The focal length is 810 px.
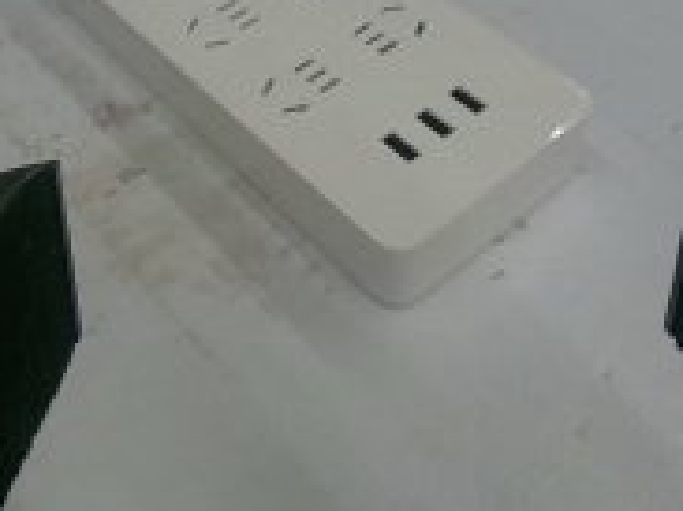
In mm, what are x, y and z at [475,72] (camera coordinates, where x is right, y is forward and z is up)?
(42, 256, 57)

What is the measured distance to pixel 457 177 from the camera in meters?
0.232

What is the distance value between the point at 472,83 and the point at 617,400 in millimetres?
103

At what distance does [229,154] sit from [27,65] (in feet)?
0.335

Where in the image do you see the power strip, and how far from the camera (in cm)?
[304,39], 26.9 cm

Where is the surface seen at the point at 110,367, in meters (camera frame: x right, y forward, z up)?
(-0.068, 0.234, -0.033)

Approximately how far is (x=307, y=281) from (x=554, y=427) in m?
0.082

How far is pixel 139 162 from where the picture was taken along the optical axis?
279 mm

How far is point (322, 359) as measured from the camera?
0.766 feet

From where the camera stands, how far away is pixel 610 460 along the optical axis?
0.214 m

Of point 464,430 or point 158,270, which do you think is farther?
point 158,270

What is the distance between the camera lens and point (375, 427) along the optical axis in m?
0.221

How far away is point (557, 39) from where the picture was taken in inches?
12.09

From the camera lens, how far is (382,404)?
0.225 metres

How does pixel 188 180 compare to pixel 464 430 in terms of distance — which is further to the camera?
pixel 188 180

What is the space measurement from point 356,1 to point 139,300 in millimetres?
125

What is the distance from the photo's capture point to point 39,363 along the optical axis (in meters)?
0.099

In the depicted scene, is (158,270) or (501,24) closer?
(158,270)
